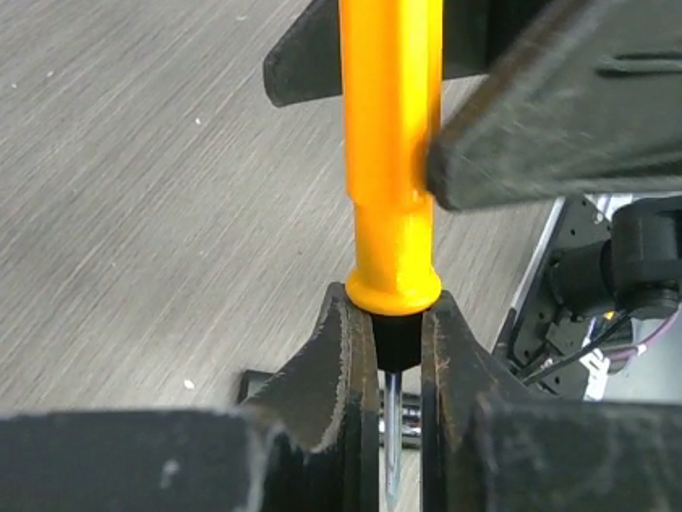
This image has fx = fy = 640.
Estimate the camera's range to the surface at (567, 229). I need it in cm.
Roughly 58.4 cm.

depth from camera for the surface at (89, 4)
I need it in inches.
16.6 in or so.

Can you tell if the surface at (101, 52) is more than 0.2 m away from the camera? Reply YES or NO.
YES

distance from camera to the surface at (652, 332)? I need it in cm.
I'd estimate 62.0 cm.

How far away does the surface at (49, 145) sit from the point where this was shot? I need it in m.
That's 0.389 m.

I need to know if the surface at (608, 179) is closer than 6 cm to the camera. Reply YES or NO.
NO

